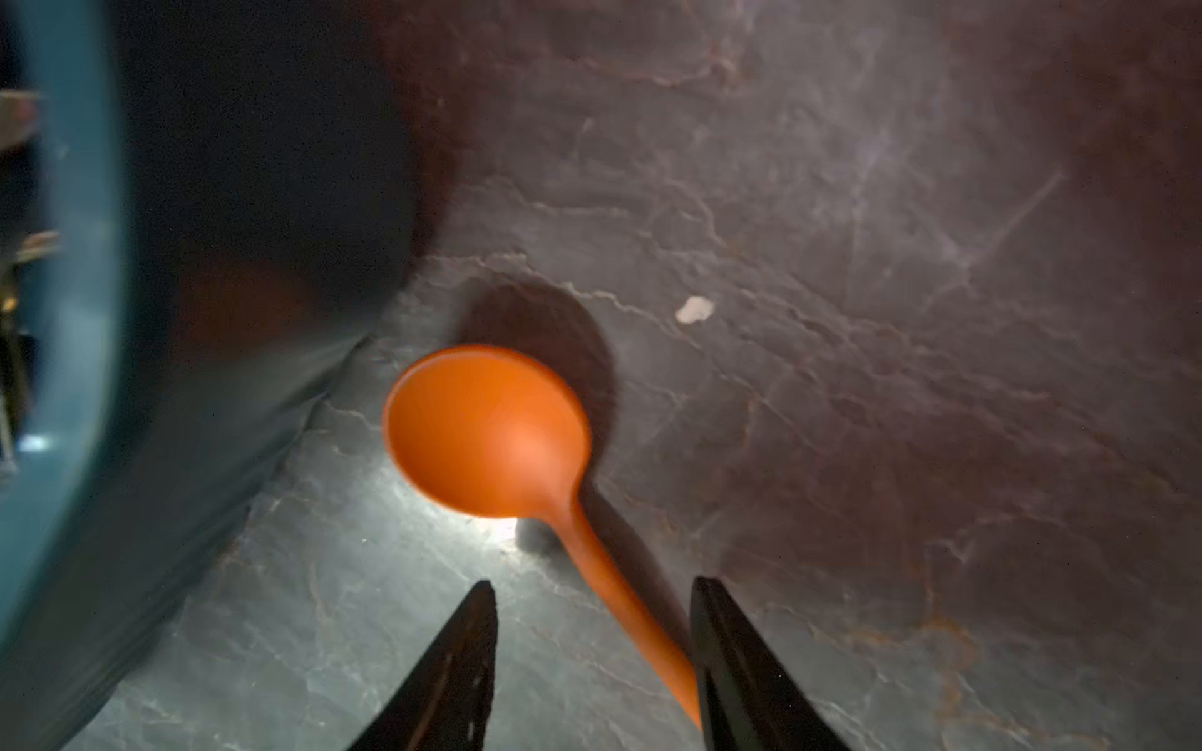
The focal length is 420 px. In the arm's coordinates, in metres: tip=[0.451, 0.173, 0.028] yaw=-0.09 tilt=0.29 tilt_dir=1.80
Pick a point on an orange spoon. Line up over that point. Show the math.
Orange spoon: pixel (486, 424)
Where the gripper would land: (598, 587)
Error right in the picture: about -0.025 m
Error up in the picture: about 0.039 m
Picture right, in the arm's axes = (cos(yaw), sin(yaw)) = (cos(-0.09), sin(-0.09)) = (0.996, -0.090)
Picture up, in the arm's axes = (-sin(yaw), cos(yaw)) = (0.090, 0.996)
Move = error right * picture right + error up * picture up = -0.025 * (0.996, -0.090) + 0.039 * (0.090, 0.996) = (-0.021, 0.041) m
New position = tip + move = (0.451, 0.173) + (-0.021, 0.041) = (0.430, 0.214) m
Distance to move = sqrt((-0.021)^2 + 0.041^2) = 0.046 m
Lined up to begin with (within 0.02 m)? 0.046 >= 0.02, so no
